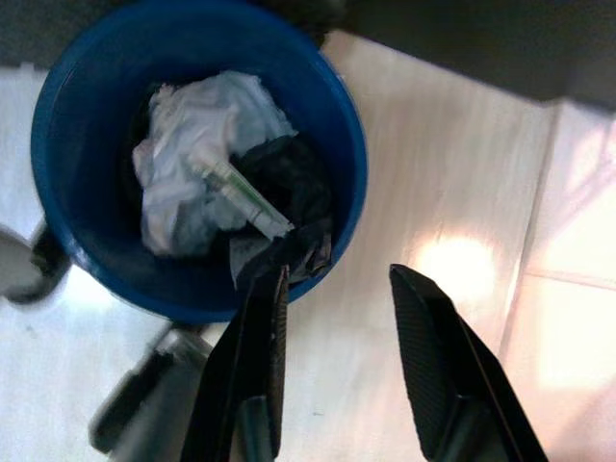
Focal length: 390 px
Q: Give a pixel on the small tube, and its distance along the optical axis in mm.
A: (241, 193), 451 mm
